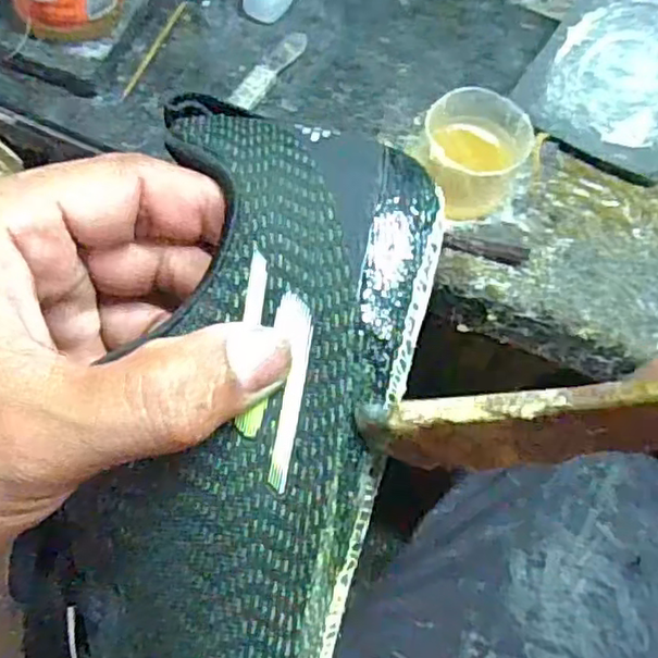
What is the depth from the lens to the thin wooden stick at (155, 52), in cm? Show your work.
Edge pixels: (186, 0), (122, 98)
Real size across the line of sight ≈ 8.6 cm
Size in the image = √((186 − 122)² + (98 − 0)²) = 117 px
Focal length ≈ 700 px
Depth = focal length × real size ÷ size in the image = 700 × 8.6 ÷ 117 = 51.5 cm
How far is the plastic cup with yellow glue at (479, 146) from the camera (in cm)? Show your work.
Edge pixels: (477, 87), (477, 220)
Real size across the line of sight ≈ 8.7 cm
Size in the image = 220 − 87 = 133 px
Depth = focal length × real size ÷ size in the image = 700 × 8.7 ÷ 133 = 45.8 cm
